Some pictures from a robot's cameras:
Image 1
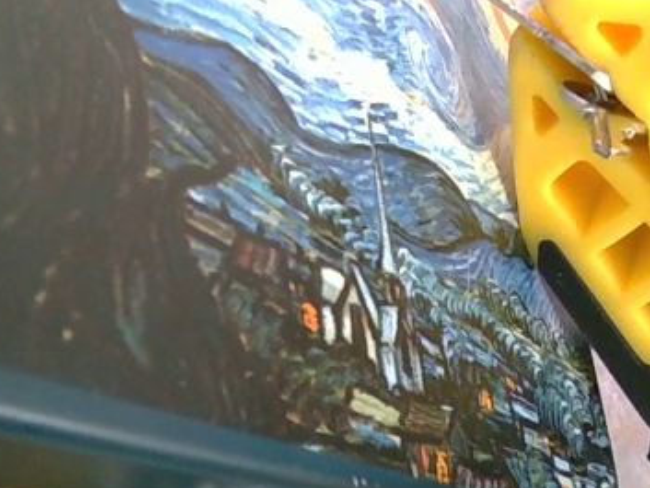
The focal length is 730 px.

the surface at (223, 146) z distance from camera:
6.5 centimeters.
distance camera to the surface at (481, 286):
10.0 centimeters.
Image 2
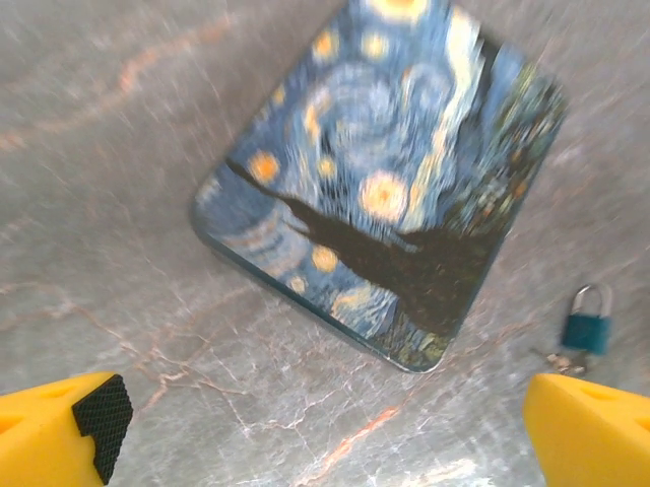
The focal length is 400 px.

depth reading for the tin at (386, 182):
18.2 centimeters.
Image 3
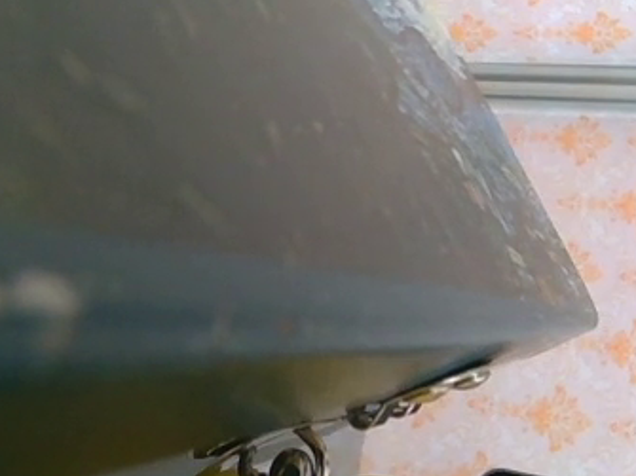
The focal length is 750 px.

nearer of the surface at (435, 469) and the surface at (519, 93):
The surface at (435, 469).
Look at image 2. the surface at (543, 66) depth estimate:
30.8 centimeters.
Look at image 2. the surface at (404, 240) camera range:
17.9 centimeters.
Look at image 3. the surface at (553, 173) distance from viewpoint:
76.3 centimeters.
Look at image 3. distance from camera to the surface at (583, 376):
68.4 centimeters.
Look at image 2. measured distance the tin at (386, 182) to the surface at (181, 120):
14.1 centimeters.
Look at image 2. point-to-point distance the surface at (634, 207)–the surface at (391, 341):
25.5 centimeters.
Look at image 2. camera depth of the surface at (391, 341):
17.0 centimeters.
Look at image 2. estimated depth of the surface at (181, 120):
24.6 centimeters.
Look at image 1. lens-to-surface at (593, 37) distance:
10.5 centimeters.
